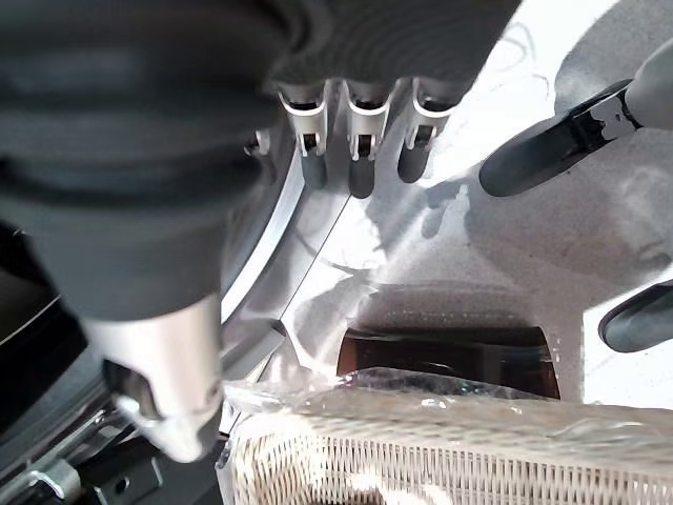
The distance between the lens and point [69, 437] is 21.2 centimeters.
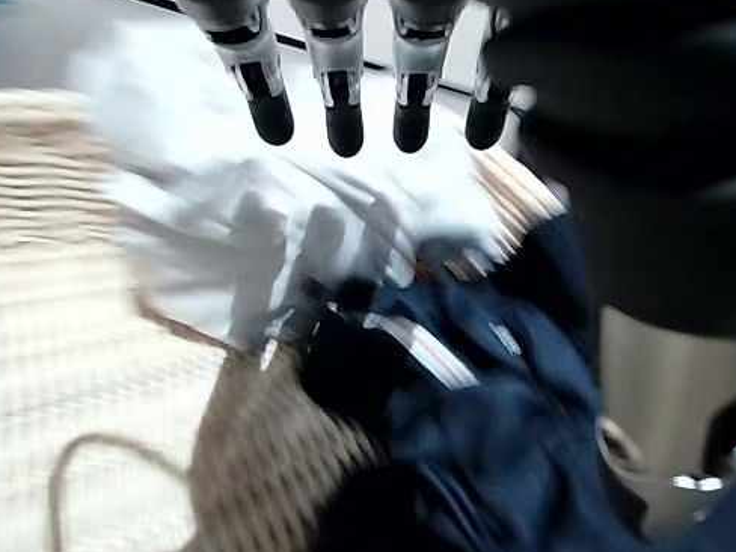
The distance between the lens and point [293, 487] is 19.3 centimeters.
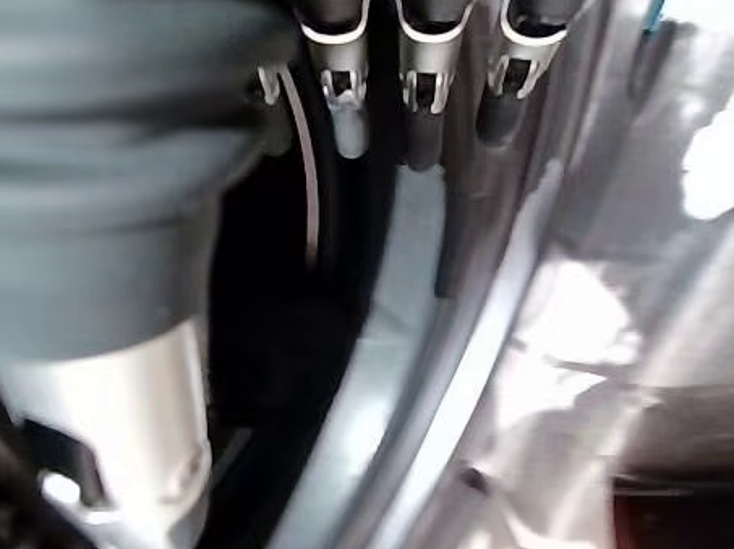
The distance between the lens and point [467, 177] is 20.6 centimeters.
